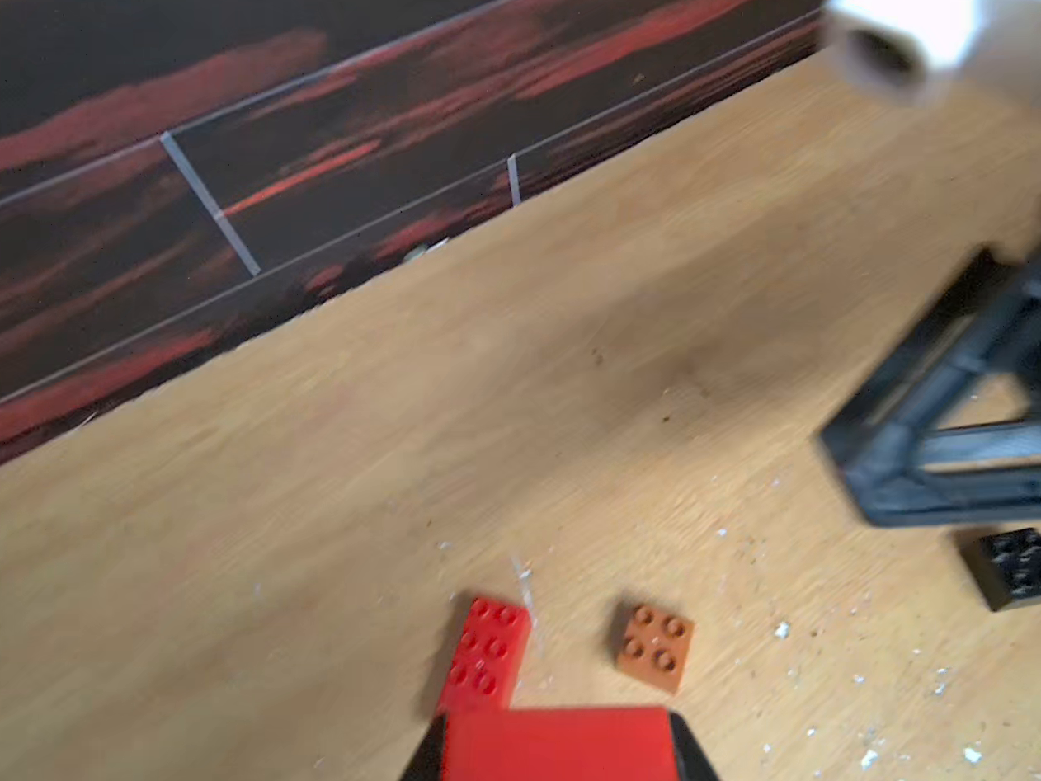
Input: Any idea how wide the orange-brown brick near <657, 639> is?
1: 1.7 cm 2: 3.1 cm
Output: 2
